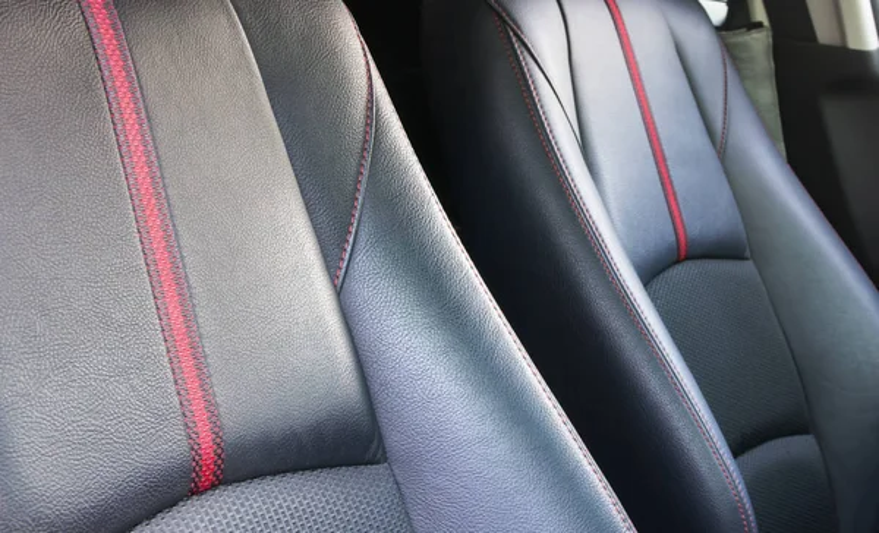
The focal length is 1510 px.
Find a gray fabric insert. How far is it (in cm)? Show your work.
Location: (733, 349)
Opposite edges: (687, 261), (780, 437)
Size in the image = √((780 - 687)² + (437 - 261)²) = 199 px
Real size ≈ 18.0 cm
Distance from the camera = focal length × real size / size in the image = 1510 × 18.0 / 199 = 136.6 cm
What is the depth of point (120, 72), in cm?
91.7
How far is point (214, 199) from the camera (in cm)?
93.5
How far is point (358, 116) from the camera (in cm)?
103.2
